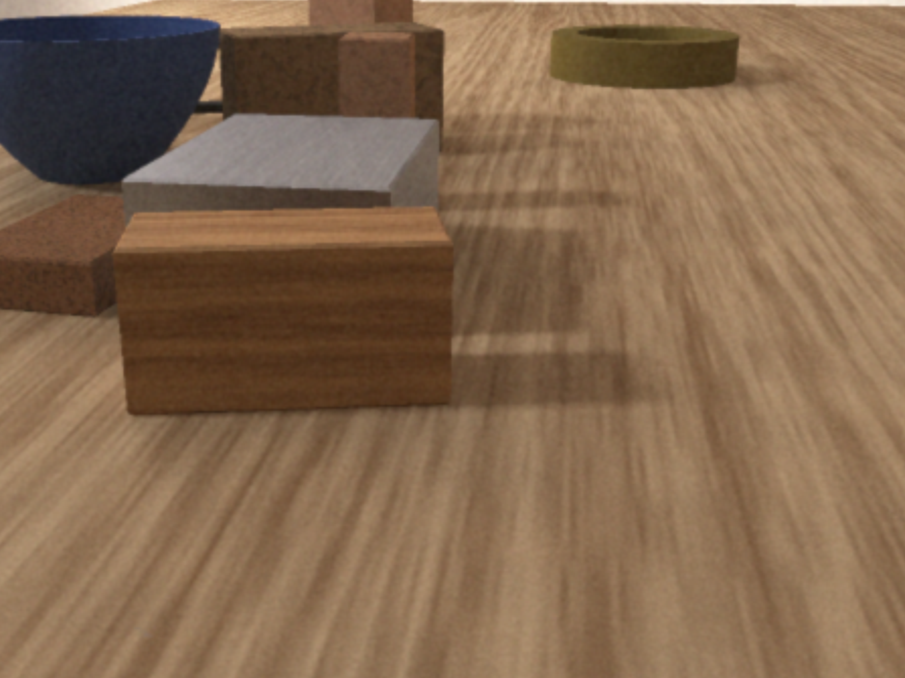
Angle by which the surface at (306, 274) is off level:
90 deg
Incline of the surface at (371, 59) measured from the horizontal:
90 deg
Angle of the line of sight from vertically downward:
69 deg
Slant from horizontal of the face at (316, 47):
90 deg
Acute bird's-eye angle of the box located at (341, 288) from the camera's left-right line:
7 deg
